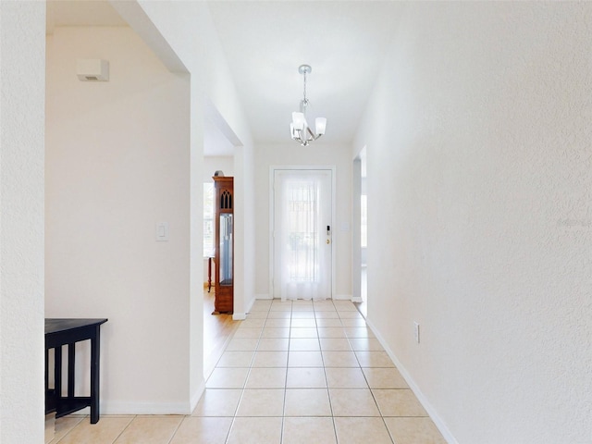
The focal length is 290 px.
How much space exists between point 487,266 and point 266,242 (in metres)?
3.75

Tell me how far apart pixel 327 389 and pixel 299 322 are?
1.49m

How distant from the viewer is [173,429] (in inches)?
65.9

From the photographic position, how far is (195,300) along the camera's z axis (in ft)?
6.34

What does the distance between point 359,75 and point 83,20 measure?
2262mm

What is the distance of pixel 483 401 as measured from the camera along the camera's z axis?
1241mm

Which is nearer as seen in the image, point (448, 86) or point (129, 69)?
point (448, 86)

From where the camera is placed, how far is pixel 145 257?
182 centimetres

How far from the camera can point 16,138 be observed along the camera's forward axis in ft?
2.30

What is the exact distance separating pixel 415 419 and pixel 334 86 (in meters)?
2.96

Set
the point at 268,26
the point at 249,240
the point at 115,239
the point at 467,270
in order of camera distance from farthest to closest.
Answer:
1. the point at 249,240
2. the point at 268,26
3. the point at 115,239
4. the point at 467,270

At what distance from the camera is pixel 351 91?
3248 mm

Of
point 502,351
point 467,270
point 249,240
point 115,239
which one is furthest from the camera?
point 249,240

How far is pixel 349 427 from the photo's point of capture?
1.68 meters

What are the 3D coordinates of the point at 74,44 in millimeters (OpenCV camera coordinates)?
(-1395, -1115, 1854)

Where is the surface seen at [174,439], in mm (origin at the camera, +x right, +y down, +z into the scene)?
(-659, 1180, 1595)

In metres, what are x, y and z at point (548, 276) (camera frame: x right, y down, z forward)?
(0.78, 0.17, 0.91)

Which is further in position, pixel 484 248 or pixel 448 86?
pixel 448 86

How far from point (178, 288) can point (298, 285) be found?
3.06 m

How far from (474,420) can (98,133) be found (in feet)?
8.35

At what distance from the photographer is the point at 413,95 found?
6.78 ft

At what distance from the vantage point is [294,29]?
2.27m

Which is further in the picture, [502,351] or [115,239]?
[115,239]
